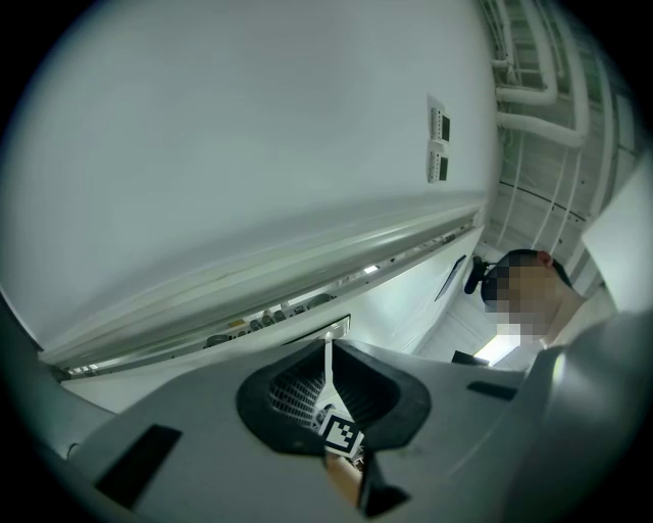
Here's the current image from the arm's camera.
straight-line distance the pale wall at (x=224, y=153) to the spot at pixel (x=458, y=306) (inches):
63.5
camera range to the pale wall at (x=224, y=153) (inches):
5.7
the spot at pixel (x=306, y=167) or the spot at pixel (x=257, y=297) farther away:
spot at pixel (x=257, y=297)
